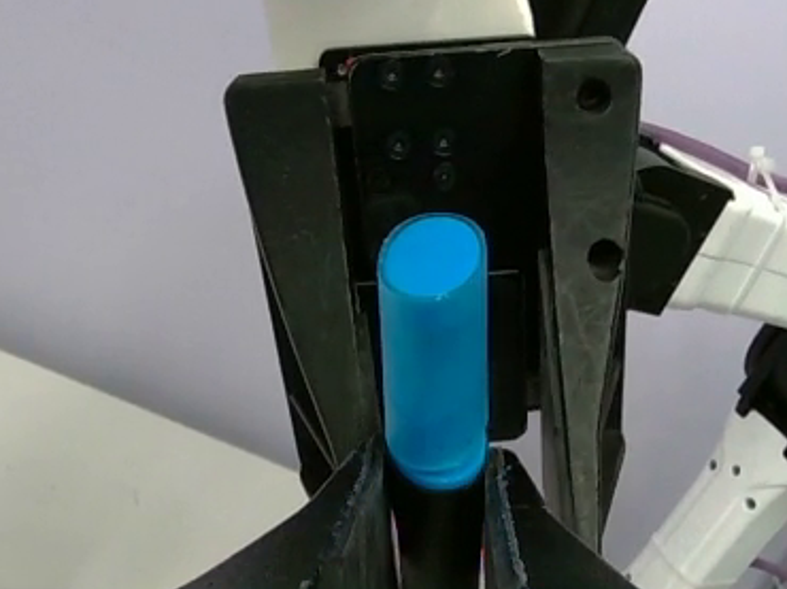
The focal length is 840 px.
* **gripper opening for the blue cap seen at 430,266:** 16 millimetres.
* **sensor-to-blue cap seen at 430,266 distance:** 115 millimetres.
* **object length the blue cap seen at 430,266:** 43 millimetres.
